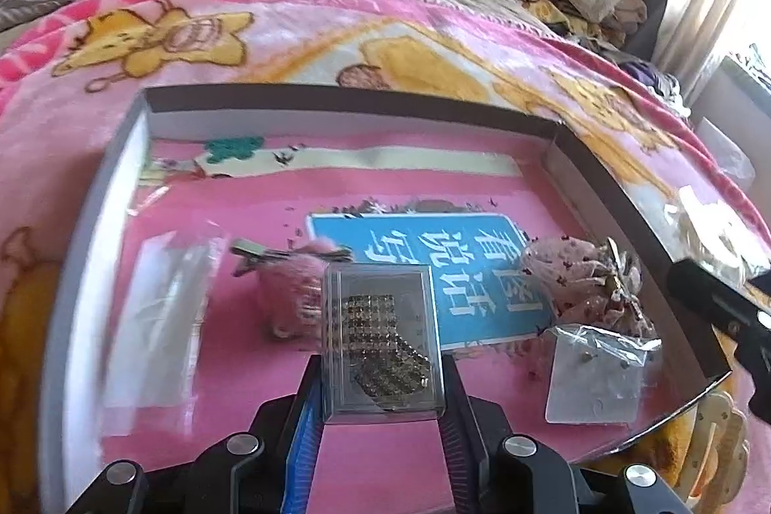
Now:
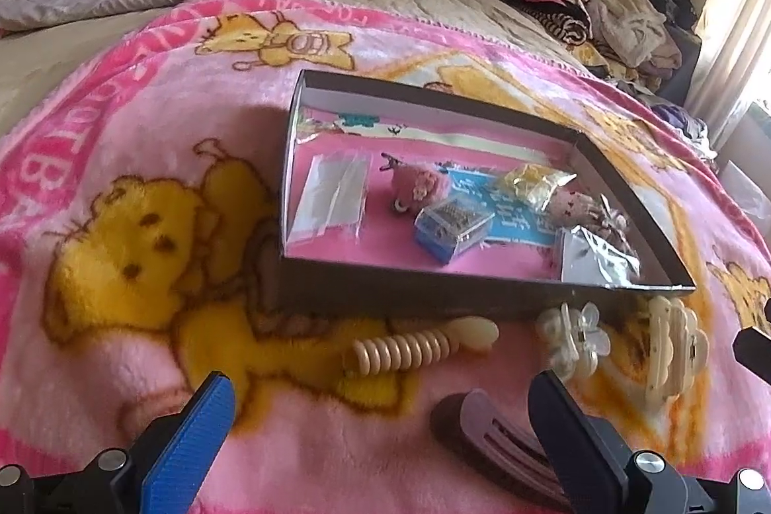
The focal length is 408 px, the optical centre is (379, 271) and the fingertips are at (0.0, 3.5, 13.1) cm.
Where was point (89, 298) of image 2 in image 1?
out of view
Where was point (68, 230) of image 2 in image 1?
out of view
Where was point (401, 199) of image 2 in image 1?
[280, 320]
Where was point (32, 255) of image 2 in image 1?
out of view
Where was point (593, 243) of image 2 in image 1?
[600, 342]
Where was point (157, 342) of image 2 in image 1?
out of view
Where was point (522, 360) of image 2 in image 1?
out of view
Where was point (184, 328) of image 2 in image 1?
out of view
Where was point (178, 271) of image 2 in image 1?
out of view
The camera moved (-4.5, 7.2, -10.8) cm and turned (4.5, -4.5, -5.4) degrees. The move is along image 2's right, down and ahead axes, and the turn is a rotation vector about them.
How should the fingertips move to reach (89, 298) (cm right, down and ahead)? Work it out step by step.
Same point in image 1: out of view, so can't triangulate
Depth by eye ≈ 16.1 cm
Right of the camera ≈ -14.0 cm
Down from the camera ≈ 1.3 cm
Offset = (right, down, depth) - fingertips = (-14.0, 1.3, 16.1) - (0.0, 3.5, 13.1) = (-14.0, -2.2, 3.0) cm
Between the fingers? no
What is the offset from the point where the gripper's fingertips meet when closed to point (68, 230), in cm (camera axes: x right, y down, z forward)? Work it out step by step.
Same point in image 1: out of view, so can't triangulate
Depth by eye ≈ 19.7 cm
Right of the camera ≈ -19.2 cm
Down from the camera ≈ -2.5 cm
Offset = (right, down, depth) - fingertips = (-19.2, -2.5, 19.7) - (0.0, 3.5, 13.1) = (-19.2, -6.0, 6.6) cm
Between the fingers? no
